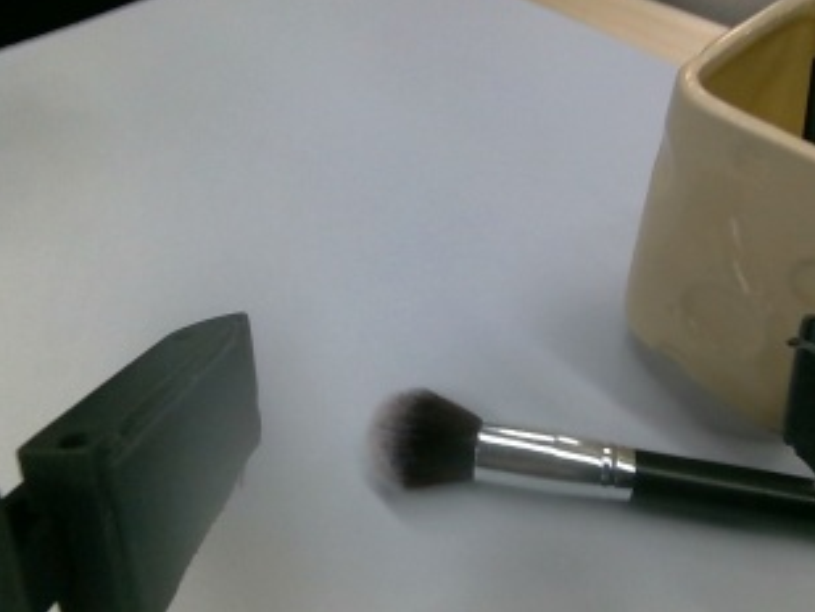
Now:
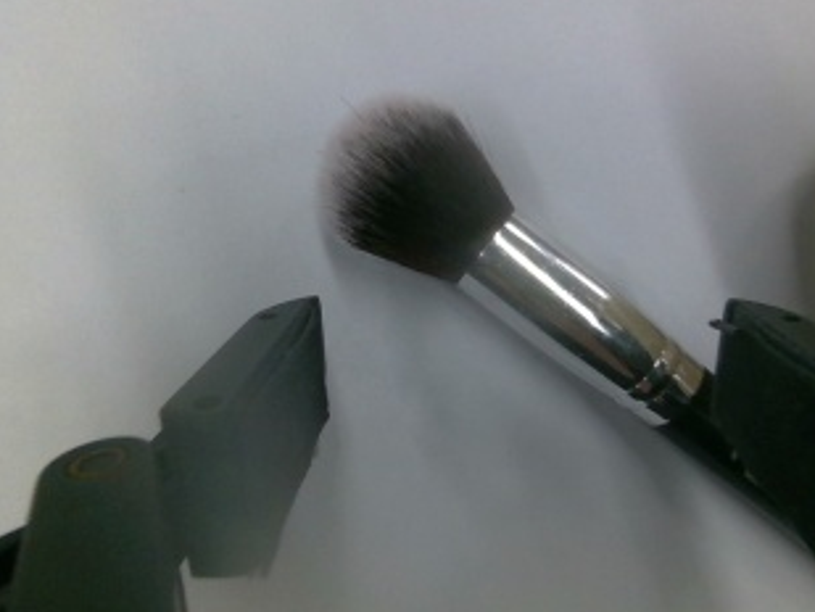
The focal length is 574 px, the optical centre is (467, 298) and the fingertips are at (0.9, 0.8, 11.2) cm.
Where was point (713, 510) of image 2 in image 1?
[701, 541]
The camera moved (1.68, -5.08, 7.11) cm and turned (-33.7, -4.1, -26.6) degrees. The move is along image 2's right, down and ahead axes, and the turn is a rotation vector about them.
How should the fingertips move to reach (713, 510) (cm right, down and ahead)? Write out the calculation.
In image 1: (701, 541)
Lens distortion: small
With the camera's turn undone = (701, 541) rotated by (33.7, 4.1, 26.6) degrees = (672, 283)
Disparity in y = 283 - 510 = -227 px
Pixels from centre = 283 - 298 = -15 px
Depth = (focal length * move down - pixels from centre * move ahead) / disparity = (574 * (-5.08) - (-15) * 7.11) / (-227) = (-2915.92 - (-106.65)) / (-227) = -2809.27 / (-227) = 12.4 cm
Right of the camera = (x - centre x) * depth / focal length = (713 - 467) * 12.4 / 574 = 5.3 cm
Down from the camera = (y - centre y) * depth / focal length = (510 - 298) * 12.4 / 574 = 4.6 cm
Offset = (right, down, depth) - fingertips = (5.3, 4.6, 12.4) - (0.9, 0.8, 11.2) = (4.4, 3.8, 1.2) cm
Is that point where the fingertips would close? no
